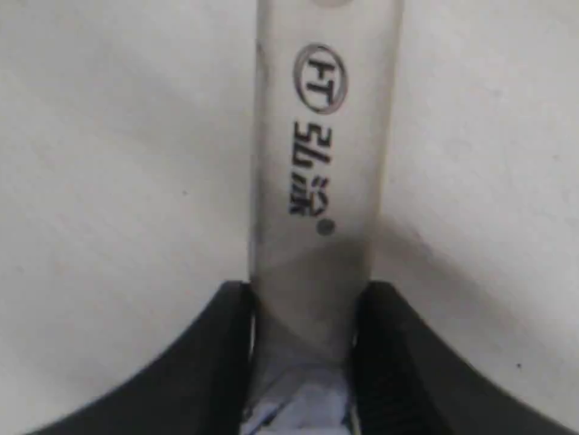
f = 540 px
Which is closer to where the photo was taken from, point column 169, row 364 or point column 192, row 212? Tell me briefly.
Going with point column 169, row 364.

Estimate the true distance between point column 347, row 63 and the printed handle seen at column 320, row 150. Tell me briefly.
approx 0.6 inches

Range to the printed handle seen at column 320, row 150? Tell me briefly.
About 3.7 inches from the camera.

